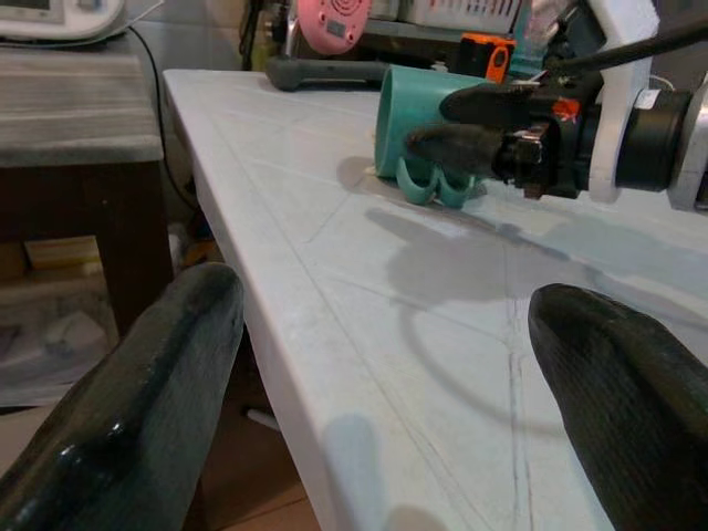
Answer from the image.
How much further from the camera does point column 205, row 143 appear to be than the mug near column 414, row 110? Approximately 78mm
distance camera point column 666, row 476 Approximately 61mm
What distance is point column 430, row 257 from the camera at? Approximately 257mm
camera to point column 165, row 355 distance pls Approximately 64mm
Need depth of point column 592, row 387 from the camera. Approximately 77mm
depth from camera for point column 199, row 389 Approximately 74mm
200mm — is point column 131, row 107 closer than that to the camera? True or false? False
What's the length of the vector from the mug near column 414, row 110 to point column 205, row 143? Approximately 187mm
